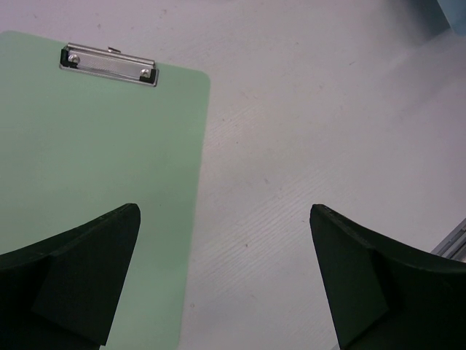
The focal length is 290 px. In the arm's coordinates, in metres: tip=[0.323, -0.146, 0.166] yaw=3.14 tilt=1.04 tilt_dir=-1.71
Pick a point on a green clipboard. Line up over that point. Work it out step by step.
Green clipboard: pixel (91, 145)
Going straight down, the gripper lands at: (194, 215)
Gap right in the image ≈ -0.110 m
Gap up in the image ≈ 0.073 m
Image right, in the arm's axes = (cos(yaw), sin(yaw)) = (cos(3.14), sin(3.14)) = (-1.000, 0.002)
Image up, in the arm's axes = (-sin(yaw), cos(yaw)) = (-0.002, -1.000)
Move = gap right × image right + gap up × image up = -0.110 × (-1.000, 0.002) + 0.073 × (-0.002, -1.000) = (0.110, -0.073) m
Target = tip + move = (0.323, -0.146) + (0.110, -0.073) = (0.433, -0.219) m
Length of the move = √(0.110² + (-0.073)²) = 0.132 m
Already lined up (within 0.02 m)? 0.132 ≥ 0.02, so no
